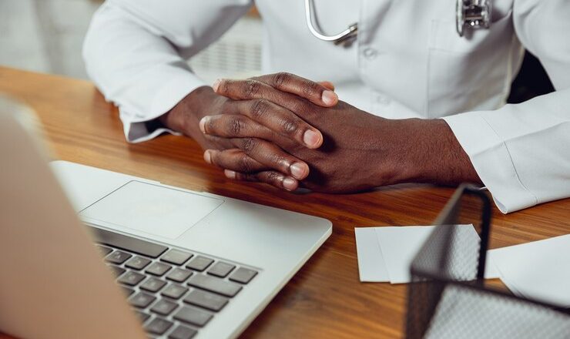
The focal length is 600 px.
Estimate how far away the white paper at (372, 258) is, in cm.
57.5
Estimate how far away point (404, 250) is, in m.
0.594
